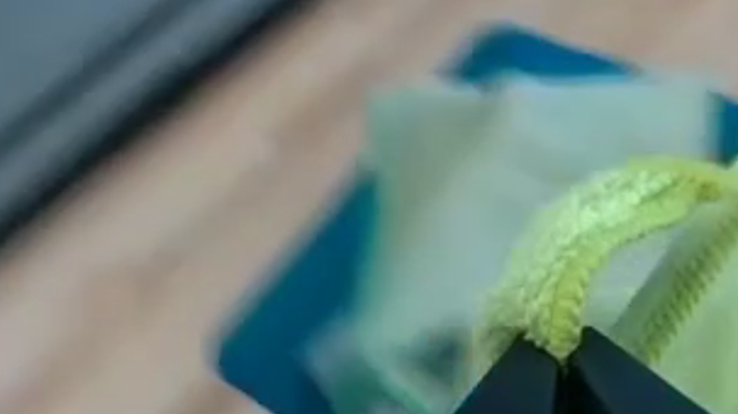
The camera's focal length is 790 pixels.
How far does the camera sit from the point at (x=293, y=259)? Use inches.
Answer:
Around 16.3 in.
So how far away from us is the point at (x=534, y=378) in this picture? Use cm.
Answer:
Roughly 8.5 cm.
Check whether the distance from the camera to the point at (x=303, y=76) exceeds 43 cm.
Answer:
yes
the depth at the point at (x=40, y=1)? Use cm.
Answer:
The point at (x=40, y=1) sits about 240.7 cm away.
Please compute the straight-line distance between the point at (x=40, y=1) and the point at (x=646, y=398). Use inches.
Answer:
About 101.9 in apart.
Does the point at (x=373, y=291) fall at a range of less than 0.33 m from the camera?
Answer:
no
